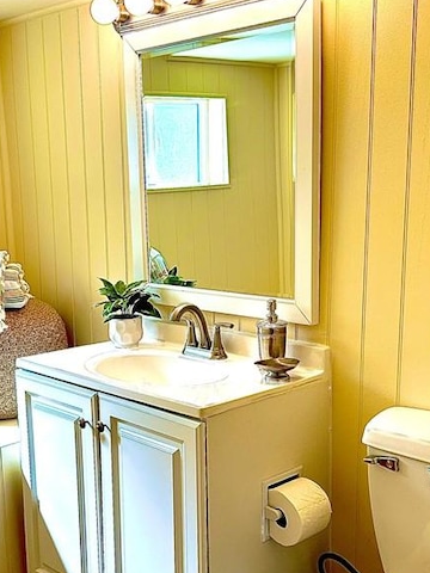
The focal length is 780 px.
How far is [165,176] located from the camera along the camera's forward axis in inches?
101

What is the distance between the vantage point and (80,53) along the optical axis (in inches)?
110

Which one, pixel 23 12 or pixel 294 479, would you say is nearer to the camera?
pixel 294 479

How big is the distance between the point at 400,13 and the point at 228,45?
0.55m

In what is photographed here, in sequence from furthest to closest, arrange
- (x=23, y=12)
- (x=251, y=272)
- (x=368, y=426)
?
1. (x=23, y=12)
2. (x=251, y=272)
3. (x=368, y=426)

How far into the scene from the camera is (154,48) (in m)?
2.51

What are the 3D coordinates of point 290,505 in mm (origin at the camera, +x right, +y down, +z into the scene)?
(193, 559, 1982)

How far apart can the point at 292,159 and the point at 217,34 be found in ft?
1.51

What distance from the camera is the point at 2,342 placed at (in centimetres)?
271

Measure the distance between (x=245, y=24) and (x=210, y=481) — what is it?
1.26 m

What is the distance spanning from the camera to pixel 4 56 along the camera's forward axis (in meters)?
3.17

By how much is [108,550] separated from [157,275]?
0.91 meters

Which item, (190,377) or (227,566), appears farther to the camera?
(190,377)

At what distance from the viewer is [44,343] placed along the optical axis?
2.80 m

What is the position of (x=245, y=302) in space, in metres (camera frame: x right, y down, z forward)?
(0.09, 0.05, 2.35)

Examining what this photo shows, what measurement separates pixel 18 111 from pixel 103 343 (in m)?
1.04

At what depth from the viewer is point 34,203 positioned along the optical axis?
3.15 m

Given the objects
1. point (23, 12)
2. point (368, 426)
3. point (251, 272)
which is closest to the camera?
point (368, 426)

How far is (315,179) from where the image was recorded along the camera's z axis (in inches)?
84.4

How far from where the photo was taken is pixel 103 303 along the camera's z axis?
8.93 ft

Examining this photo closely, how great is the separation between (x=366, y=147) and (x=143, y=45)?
0.87m

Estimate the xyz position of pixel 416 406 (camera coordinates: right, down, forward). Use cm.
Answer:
(52, 31, 203)

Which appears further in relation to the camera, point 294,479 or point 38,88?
point 38,88
